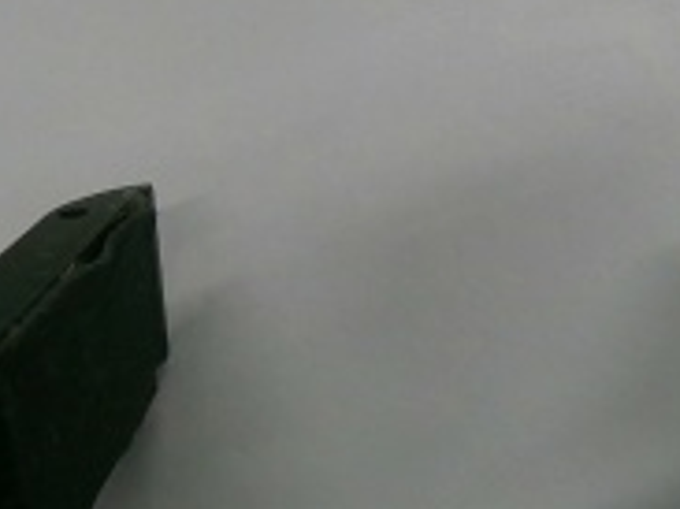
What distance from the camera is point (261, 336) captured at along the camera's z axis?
0.450 feet

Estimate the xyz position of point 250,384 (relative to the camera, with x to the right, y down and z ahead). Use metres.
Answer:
(-0.014, 0.020, 0.132)

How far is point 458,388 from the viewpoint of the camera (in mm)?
134

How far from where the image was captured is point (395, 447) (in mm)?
131

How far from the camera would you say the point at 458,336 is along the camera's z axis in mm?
137

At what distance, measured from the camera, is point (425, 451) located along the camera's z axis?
0.428 feet

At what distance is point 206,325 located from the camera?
0.134 metres

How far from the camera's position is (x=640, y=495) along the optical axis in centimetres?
12.7

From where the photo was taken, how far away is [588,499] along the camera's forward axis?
4.99 inches

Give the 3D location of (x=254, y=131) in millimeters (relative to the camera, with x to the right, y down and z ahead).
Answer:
(-16, -24, 154)

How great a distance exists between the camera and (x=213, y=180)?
0.492 ft
